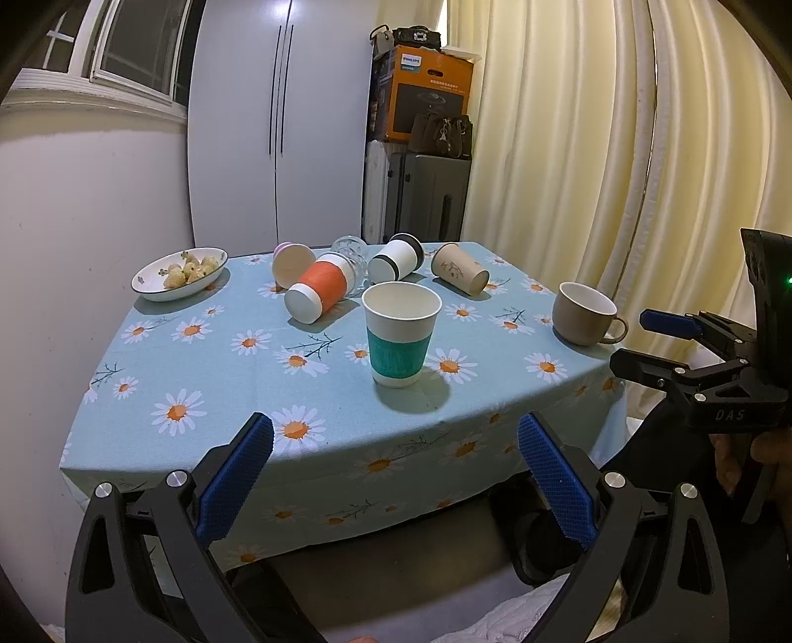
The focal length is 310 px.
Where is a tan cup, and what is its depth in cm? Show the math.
Location: (459, 275)
Endpoints: (435, 252), (486, 286)
Size in pixels = sqrt((486 - 435)^2 + (286 - 252)^2) = 61 px
Physical size ≈ 10.4 cm
Distance = focal length * physical size / size in pixels = 310 * 10.4 / 61 = 52.9 cm
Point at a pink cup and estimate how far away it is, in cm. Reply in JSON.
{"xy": [292, 261], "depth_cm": 45.5}
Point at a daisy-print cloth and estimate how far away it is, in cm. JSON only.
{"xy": [197, 356], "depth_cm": 31.8}
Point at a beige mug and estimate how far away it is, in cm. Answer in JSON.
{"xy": [584, 312], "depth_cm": 36.6}
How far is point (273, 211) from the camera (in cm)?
151.3
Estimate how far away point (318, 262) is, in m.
0.411
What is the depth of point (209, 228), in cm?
140.5
